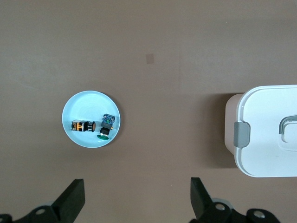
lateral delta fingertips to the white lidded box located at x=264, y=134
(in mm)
Right by 294 mm.
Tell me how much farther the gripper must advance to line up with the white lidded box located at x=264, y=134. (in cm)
27.8 cm.
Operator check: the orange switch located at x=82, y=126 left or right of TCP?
Left.
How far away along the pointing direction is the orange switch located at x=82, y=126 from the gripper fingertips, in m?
0.387 m.
